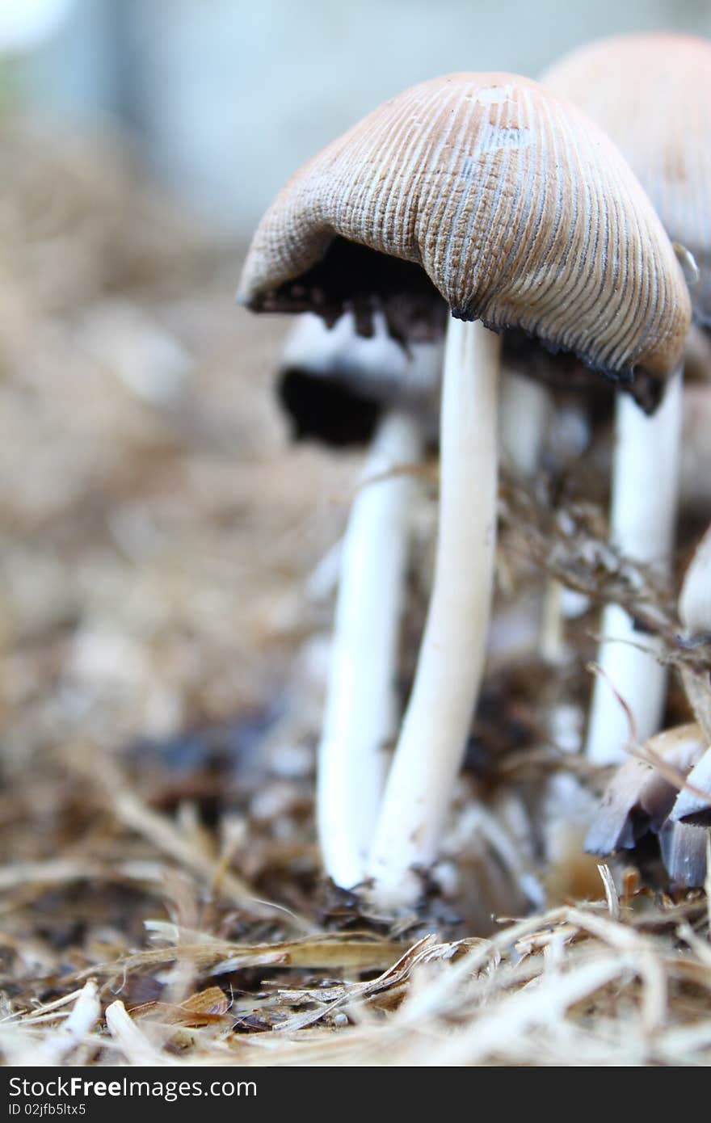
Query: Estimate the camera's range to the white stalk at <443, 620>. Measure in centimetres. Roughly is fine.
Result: 11 cm
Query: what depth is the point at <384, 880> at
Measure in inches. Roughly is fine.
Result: 4 in
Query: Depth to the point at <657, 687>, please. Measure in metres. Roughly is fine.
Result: 0.11 m
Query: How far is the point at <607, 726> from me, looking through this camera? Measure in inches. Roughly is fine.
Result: 4 in
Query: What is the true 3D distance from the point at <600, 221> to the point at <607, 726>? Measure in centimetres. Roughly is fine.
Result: 4 cm
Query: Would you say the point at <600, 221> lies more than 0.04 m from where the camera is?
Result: Yes
